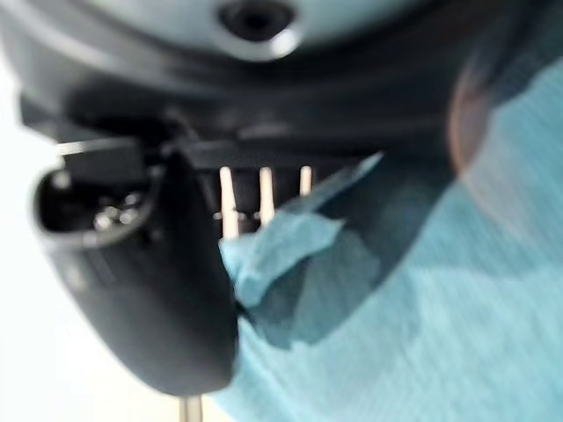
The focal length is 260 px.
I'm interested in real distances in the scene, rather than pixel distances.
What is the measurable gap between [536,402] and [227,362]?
0.084 m

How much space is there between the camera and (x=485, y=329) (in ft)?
0.235

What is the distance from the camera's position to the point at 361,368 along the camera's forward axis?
8.4 cm

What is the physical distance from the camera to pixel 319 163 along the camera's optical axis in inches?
3.01

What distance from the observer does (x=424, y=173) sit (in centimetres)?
7.3

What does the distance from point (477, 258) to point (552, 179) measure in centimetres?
2.4

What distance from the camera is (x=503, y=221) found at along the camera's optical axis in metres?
0.068

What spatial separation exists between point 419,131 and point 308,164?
0.096ft

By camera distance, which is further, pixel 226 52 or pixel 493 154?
pixel 493 154

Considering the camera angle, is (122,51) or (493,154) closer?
(122,51)

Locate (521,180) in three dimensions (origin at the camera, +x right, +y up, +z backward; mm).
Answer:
(59, 10, -65)

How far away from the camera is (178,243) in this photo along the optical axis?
61mm

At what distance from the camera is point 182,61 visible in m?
0.047

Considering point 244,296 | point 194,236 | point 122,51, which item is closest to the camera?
point 122,51

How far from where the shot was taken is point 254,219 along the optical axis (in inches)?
5.23

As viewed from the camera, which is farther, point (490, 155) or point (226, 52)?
point (490, 155)

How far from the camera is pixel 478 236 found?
7.0 cm

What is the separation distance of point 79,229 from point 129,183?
0.052 ft

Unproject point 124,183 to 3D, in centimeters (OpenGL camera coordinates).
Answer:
(-3.5, 0.8, -6.0)

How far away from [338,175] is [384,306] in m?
0.043

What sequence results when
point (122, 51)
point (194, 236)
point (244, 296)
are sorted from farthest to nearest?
point (244, 296), point (194, 236), point (122, 51)

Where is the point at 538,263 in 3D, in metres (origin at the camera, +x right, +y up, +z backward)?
(0.065, -0.011, -0.067)
